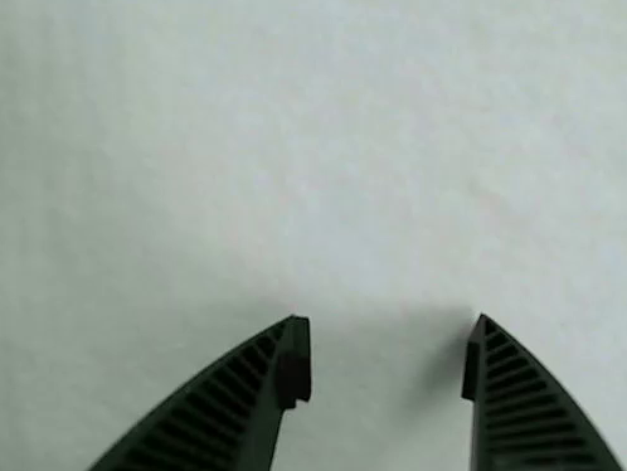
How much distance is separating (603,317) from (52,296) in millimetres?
128

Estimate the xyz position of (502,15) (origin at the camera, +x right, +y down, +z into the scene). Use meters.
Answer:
(0.043, -0.050, 0.130)

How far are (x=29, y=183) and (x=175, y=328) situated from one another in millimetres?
51

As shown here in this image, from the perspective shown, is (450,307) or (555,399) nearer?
(555,399)

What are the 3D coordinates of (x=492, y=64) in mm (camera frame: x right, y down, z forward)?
(40, -38, 126)

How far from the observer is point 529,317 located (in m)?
0.126

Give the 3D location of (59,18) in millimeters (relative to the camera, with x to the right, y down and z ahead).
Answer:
(-62, -53, 144)

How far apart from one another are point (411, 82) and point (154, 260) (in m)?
0.073

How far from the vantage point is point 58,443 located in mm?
138

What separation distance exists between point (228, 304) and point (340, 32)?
0.223ft

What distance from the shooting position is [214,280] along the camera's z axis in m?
0.134

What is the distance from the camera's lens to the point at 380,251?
12.8cm

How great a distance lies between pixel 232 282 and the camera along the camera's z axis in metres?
0.133

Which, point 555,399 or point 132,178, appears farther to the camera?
point 132,178

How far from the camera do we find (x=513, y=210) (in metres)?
0.127

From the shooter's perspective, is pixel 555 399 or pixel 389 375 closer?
pixel 555 399

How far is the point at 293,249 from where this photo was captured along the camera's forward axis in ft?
0.432

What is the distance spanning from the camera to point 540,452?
0.262 feet

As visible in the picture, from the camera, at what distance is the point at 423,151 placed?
0.128 meters

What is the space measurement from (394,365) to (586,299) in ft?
0.149

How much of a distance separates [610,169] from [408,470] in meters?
0.081
